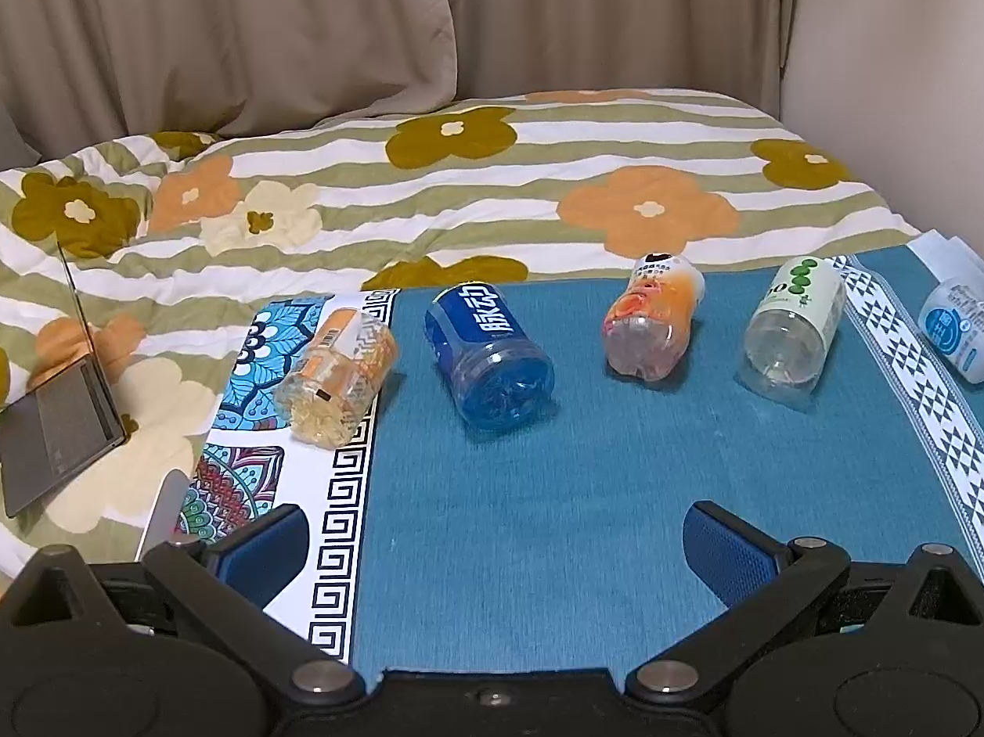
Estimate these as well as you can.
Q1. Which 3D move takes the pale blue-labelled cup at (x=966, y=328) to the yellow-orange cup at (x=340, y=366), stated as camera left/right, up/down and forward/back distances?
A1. 0.472 m left / 0.031 m down / 0.014 m forward

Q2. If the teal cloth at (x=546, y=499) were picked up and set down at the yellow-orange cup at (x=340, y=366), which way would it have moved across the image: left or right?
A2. left

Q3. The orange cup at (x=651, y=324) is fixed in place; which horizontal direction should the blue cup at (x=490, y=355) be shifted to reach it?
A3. right

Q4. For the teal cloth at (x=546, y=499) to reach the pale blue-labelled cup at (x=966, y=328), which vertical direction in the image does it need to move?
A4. up

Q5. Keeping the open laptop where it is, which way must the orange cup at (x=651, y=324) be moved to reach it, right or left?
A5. left

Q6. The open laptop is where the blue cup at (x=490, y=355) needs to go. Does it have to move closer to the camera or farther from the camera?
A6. farther

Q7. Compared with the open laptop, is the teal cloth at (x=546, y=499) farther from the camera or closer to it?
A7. closer

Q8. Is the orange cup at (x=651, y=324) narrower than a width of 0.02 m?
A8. no

